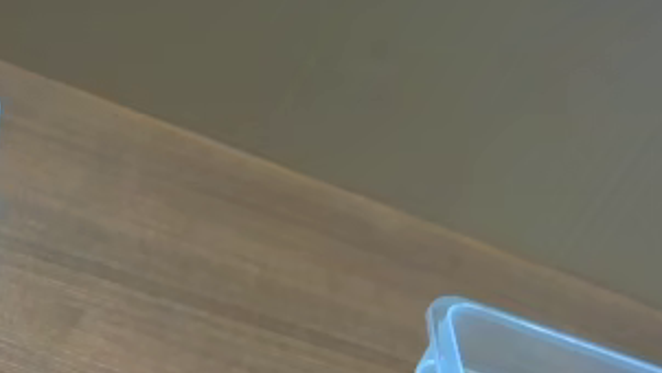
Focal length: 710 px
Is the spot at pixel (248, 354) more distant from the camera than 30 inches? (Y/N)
N.
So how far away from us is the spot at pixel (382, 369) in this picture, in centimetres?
Its depth is about 42.7 centimetres.
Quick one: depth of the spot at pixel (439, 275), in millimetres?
Roughly 568 millimetres.
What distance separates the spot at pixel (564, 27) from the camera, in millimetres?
Roughly 579 millimetres from the viewpoint.
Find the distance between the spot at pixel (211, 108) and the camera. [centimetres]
It's 61.2 centimetres away.
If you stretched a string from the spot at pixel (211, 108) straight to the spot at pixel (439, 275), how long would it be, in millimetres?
About 237 millimetres apart.
